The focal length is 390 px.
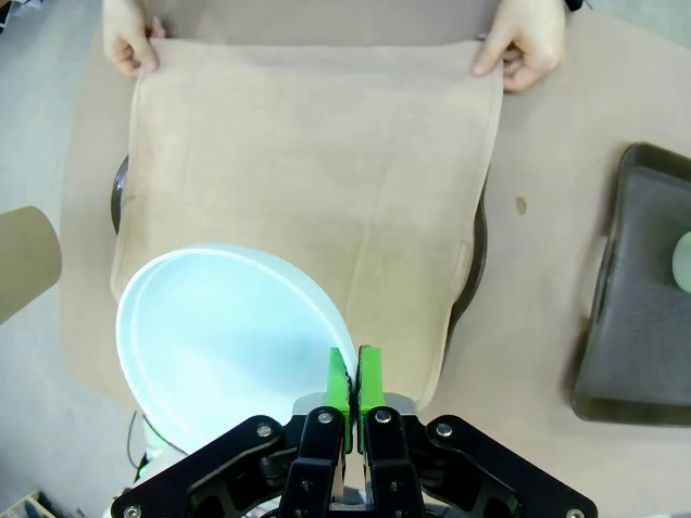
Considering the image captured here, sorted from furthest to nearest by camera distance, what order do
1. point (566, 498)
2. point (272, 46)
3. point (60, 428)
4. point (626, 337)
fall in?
point (60, 428), point (272, 46), point (626, 337), point (566, 498)

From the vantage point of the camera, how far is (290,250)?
0.40m

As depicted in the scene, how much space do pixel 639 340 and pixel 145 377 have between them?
1.458 feet

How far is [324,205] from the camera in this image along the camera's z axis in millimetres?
392

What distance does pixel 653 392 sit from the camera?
334mm

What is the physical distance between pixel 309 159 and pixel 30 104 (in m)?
2.30

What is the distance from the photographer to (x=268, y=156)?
1.308 feet

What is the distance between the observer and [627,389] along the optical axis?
1.122 ft

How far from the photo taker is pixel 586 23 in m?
0.32

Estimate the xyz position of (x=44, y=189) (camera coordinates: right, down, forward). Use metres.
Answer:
(-1.595, -0.375, 1.638)

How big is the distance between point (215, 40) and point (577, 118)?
412 millimetres

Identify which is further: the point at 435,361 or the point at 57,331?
the point at 57,331

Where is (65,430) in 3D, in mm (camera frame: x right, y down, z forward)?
(-1733, 1052, 1838)

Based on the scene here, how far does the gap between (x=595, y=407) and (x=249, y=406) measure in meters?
0.37

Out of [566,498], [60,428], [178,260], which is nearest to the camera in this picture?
[566,498]

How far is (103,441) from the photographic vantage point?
1758 mm

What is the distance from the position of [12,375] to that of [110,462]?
3.292ft

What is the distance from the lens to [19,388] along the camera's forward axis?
1.91 m

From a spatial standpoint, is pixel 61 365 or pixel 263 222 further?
pixel 61 365

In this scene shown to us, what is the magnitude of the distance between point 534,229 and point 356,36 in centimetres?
26.9

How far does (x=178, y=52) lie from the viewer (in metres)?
0.41

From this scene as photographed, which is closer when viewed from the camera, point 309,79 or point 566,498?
point 566,498

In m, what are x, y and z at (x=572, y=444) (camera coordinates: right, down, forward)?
(0.260, 0.212, 0.365)
